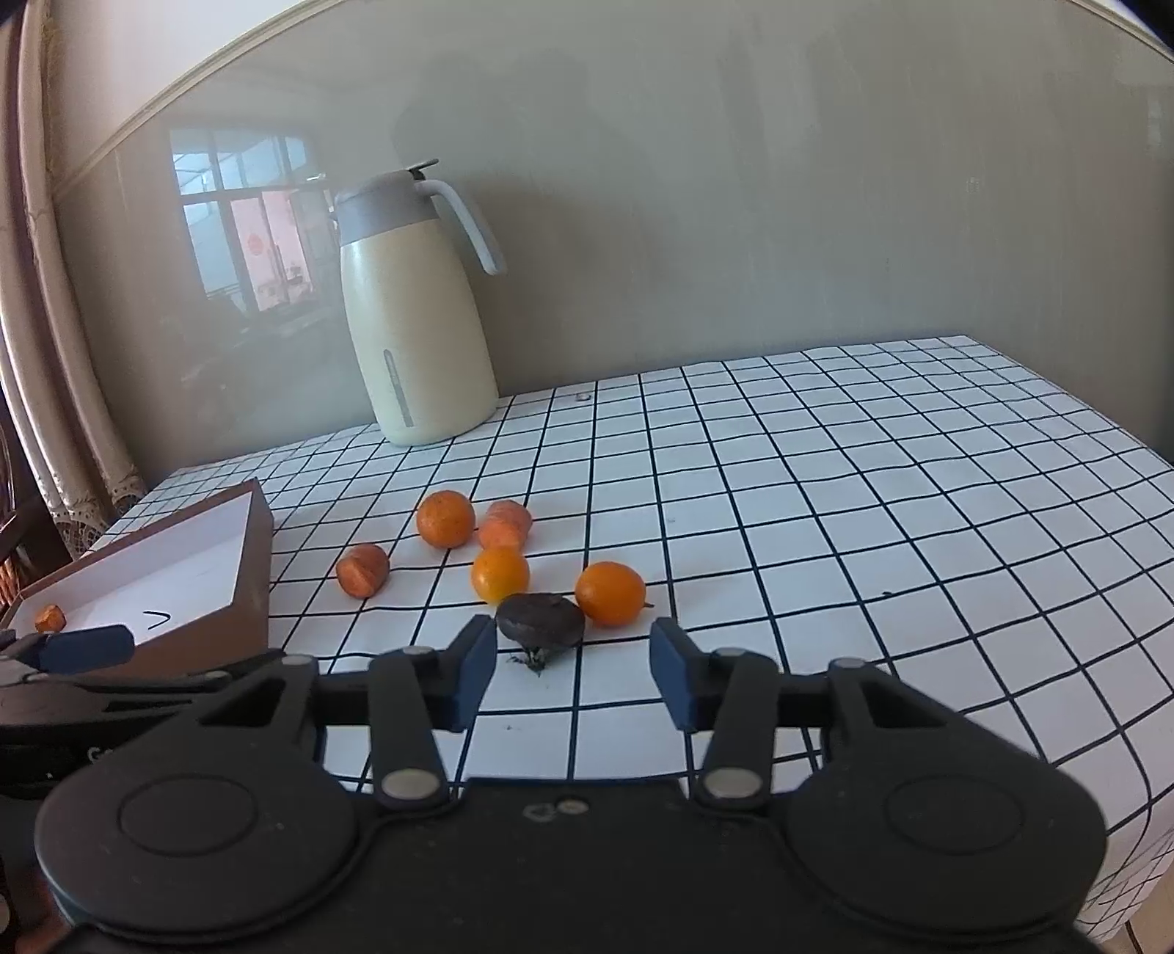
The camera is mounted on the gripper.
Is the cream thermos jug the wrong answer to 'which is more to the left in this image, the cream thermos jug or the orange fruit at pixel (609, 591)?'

no

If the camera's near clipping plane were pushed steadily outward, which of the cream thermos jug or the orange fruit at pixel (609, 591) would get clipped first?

the orange fruit

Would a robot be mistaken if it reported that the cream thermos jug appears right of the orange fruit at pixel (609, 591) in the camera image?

yes

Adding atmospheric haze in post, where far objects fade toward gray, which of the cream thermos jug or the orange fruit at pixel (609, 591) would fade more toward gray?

the cream thermos jug

